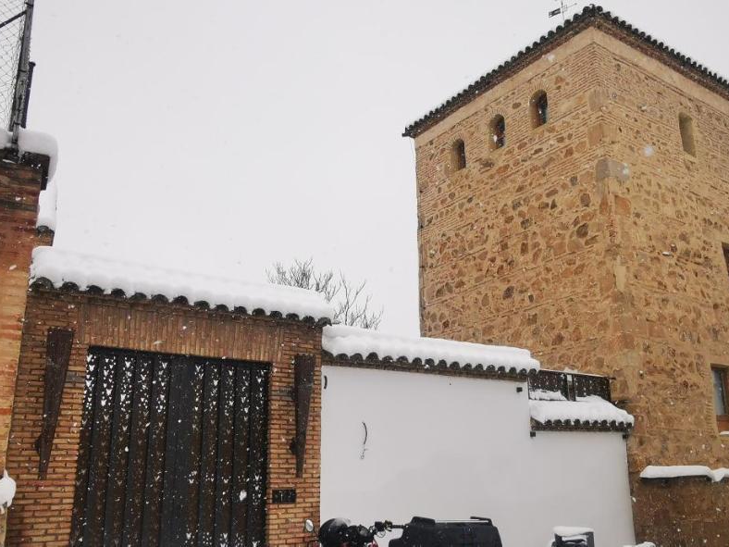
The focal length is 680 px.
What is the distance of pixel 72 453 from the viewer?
547 cm

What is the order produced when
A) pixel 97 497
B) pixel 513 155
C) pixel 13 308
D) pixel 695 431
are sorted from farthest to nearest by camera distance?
pixel 513 155 → pixel 695 431 → pixel 97 497 → pixel 13 308

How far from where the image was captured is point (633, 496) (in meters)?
9.02

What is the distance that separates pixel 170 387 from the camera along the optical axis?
612 cm

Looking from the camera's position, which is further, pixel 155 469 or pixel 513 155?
pixel 513 155

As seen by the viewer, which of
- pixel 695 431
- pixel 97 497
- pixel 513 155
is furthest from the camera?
pixel 513 155

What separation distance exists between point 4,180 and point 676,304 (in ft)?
30.8

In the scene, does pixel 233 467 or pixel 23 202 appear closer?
pixel 23 202

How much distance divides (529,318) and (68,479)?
768cm

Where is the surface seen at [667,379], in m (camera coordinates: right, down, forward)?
(4.47, 1.57, 9.80)

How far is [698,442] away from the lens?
981cm

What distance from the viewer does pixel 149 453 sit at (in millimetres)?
5919

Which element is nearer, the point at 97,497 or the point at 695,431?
the point at 97,497

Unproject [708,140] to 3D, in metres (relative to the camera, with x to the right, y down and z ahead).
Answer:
(6.28, -2.43, 12.10)

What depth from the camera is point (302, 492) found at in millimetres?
6326

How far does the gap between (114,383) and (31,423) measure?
2.39 ft

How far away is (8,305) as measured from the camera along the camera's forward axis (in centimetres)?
414

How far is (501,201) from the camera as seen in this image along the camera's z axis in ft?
39.4

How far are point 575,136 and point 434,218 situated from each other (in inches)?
136

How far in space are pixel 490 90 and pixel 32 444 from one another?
33.2 feet

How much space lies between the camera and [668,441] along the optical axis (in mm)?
9482

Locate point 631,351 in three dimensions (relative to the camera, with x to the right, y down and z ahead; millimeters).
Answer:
(3841, 1117, 9576)

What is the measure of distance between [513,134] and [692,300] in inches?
163
